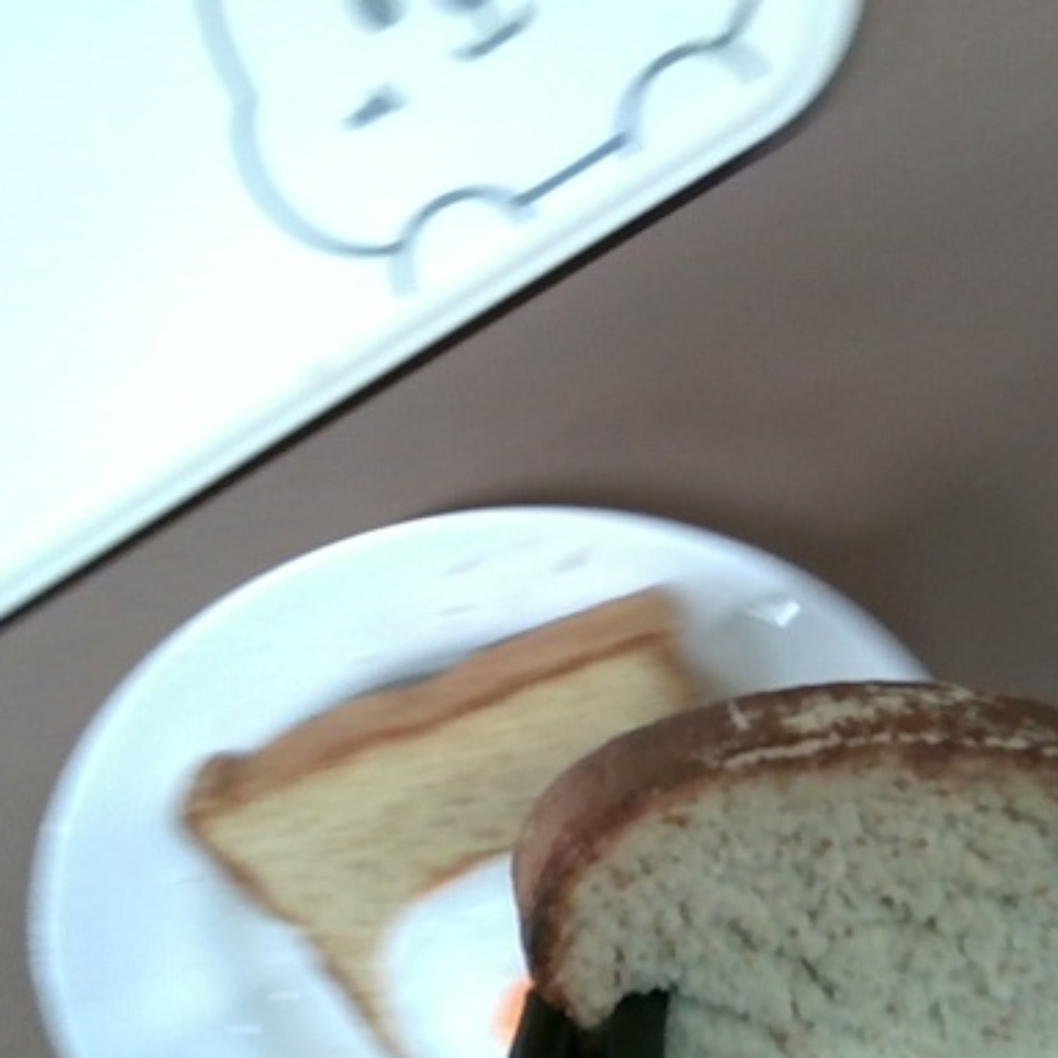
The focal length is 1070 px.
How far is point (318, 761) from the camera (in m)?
0.231
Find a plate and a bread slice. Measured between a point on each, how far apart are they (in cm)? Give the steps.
Plate: pixel (202, 1031), depth ≈ 26.3 cm
Bread slice: pixel (392, 792), depth ≈ 23.2 cm
Gap across the image ≈ 8.4 cm
Depth gap = 26.3 - 23.2 = 3.1 cm
Distance = √(gap across the image² + depth gap²) = √(8.4² + 3.1²) = 9.0 cm
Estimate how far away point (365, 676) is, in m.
0.237
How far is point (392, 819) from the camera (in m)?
0.235
